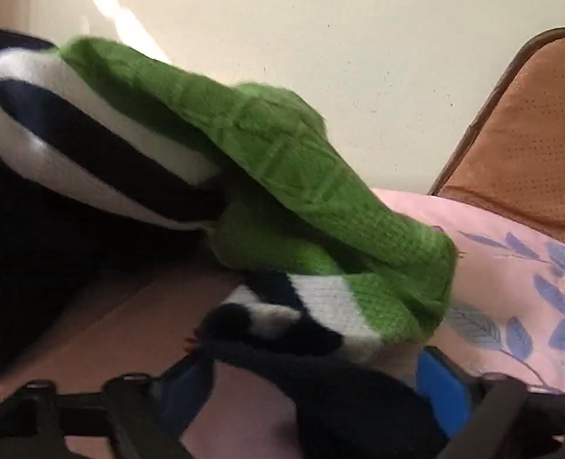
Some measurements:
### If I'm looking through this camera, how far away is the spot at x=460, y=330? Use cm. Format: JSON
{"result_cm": 20.2}

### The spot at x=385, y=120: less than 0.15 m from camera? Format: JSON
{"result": false}

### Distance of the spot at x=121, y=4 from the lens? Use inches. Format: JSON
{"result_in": 16.8}

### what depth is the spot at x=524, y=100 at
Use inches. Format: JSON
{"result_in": 11.7}

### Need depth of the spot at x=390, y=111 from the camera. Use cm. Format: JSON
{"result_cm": 36.1}

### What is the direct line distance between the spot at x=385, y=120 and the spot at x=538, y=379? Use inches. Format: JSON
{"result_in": 10.1}

